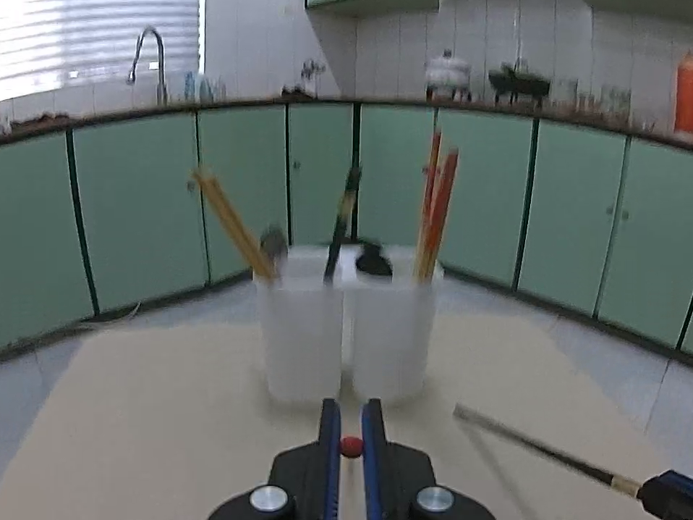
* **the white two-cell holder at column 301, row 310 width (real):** 6.6 centimetres
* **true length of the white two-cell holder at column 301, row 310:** 13.9 centimetres
